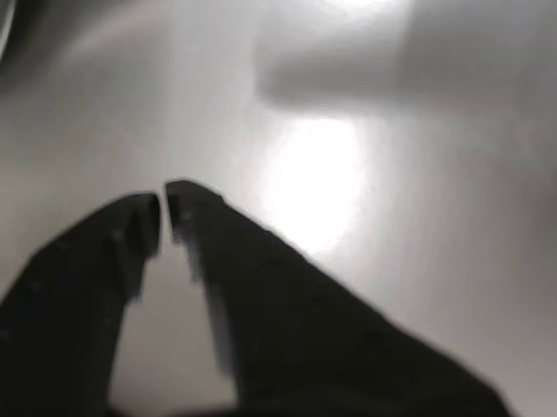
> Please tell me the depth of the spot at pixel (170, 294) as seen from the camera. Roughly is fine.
Looks like 19 cm.
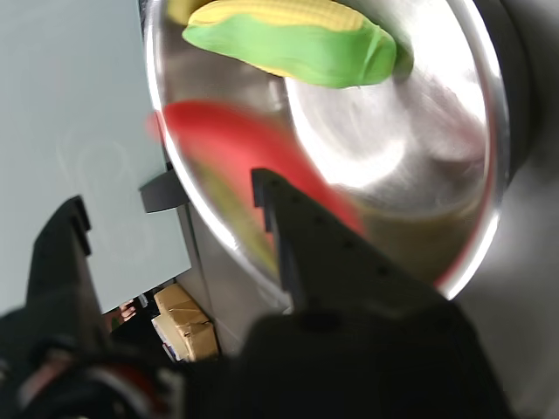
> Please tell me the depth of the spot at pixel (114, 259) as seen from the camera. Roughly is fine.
Looks like 50 cm.
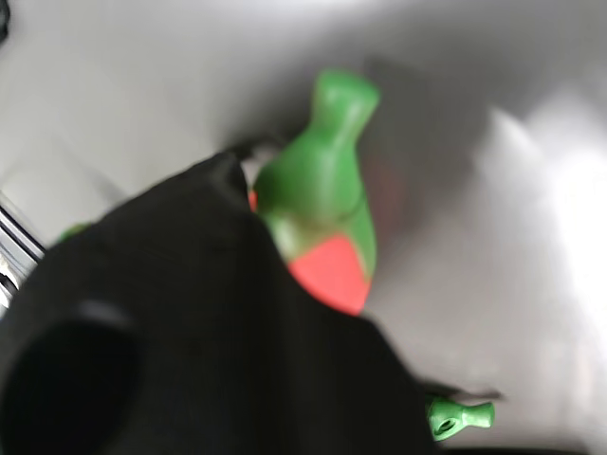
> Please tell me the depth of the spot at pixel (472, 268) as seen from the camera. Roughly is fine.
Looks like 11 cm.
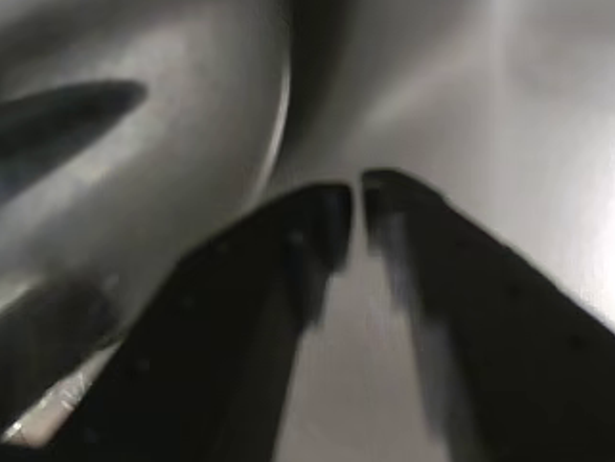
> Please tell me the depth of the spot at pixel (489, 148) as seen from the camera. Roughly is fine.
Looks like 16 cm.
